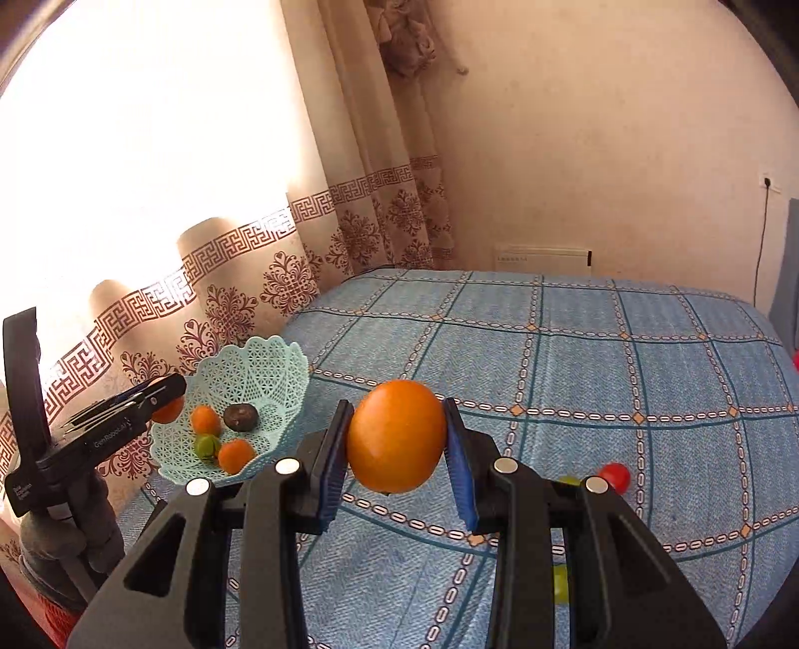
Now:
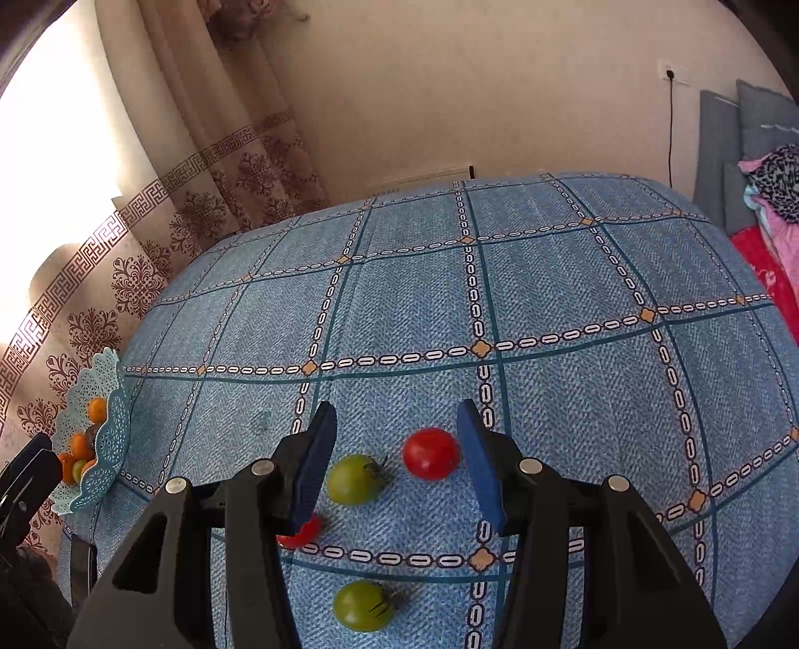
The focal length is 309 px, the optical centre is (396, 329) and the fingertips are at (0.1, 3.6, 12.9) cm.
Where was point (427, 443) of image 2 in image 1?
[611, 476]
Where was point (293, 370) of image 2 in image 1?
[501, 409]
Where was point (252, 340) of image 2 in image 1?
[457, 376]
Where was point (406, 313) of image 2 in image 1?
[590, 384]
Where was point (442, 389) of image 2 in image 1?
[615, 441]
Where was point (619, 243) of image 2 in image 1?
[721, 357]
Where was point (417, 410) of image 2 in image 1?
[599, 453]
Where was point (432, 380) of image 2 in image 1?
[608, 434]
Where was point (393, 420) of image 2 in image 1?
[583, 457]
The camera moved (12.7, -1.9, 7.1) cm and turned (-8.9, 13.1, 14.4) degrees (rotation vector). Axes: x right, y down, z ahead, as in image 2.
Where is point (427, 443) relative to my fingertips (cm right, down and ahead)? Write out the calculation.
Same point in image 1: (611, 476)
Lens distortion: too large to triangulate
Depth ≈ 14.7 cm
Right of the camera ≈ 1.6 cm
Down from the camera ≈ 5.7 cm
Offset = (right, down, depth) − fingertips = (1.6, 5.7, 14.7) − (0.1, 3.6, 12.9) = (1.5, 2.1, 1.8) cm
Between the fingers? no
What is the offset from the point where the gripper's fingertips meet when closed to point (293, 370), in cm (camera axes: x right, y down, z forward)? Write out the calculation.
Same point in image 1: (501, 409)
Lens distortion: too large to triangulate
Depth ≈ 23.2 cm
Right of the camera ≈ -8.1 cm
Down from the camera ≈ 3.2 cm
Offset = (right, down, depth) − fingertips = (-8.1, 3.2, 23.2) − (0.1, 3.6, 12.9) = (-8.2, -0.4, 10.3) cm
Between the fingers? no
